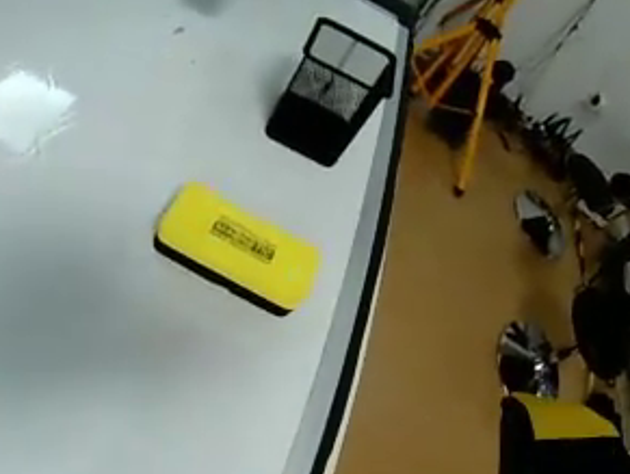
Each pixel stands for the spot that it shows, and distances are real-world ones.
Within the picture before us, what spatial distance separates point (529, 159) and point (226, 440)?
2.518 meters

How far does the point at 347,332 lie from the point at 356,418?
932mm

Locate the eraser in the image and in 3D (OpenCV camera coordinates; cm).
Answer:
(237, 247), at (-5.2, 0.7, 30.4)

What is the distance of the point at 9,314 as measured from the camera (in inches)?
9.15

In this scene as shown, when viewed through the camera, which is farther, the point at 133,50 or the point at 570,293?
the point at 570,293

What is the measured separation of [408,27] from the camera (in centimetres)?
68.3

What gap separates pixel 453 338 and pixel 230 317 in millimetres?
1297

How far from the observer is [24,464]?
7.68 inches

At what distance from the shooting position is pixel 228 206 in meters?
0.316

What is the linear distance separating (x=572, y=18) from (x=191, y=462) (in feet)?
8.825

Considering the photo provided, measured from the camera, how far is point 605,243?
2.351 m

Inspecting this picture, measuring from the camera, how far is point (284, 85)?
1.497 feet

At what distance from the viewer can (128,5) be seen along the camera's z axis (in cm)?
42.4

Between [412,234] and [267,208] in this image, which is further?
[412,234]

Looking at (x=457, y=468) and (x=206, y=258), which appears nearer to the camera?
(x=206, y=258)

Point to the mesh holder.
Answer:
(330, 94)

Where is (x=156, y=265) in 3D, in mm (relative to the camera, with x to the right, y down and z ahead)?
(-107, 20, 297)

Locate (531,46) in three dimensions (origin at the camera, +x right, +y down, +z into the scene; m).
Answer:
(1.269, -1.034, 2.228)

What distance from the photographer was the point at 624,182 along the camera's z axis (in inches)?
58.84
